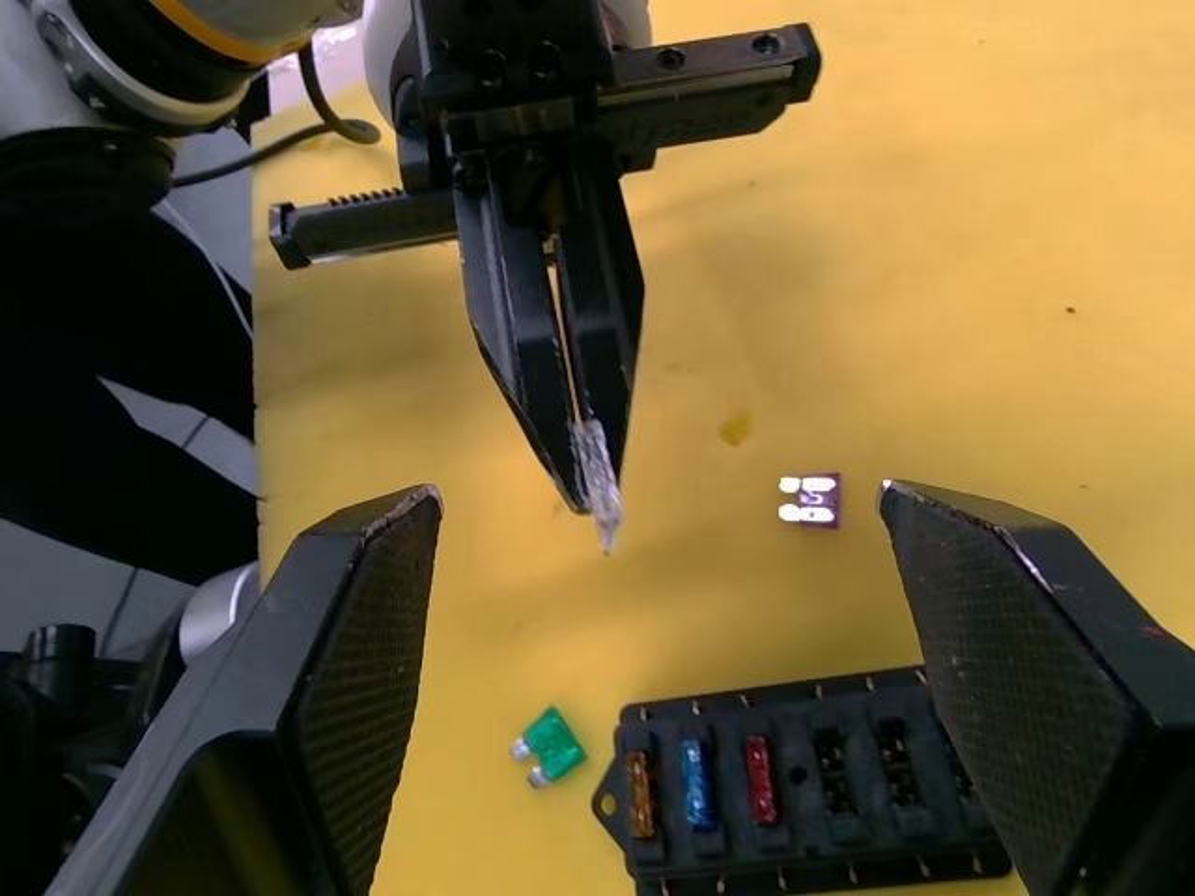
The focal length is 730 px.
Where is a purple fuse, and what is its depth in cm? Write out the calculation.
Position in the image: (809, 499)
Edges: (785, 501), (839, 501)
Apparent span = 839 - 785 = 54 px
Physical span ≈ 1.6 cm
Distance = focal length * physical span / apparent span = 730 * 1.6 / 54 = 21.6 cm
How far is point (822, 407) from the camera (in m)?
0.245
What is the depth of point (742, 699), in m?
0.196
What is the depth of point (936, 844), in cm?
16.0
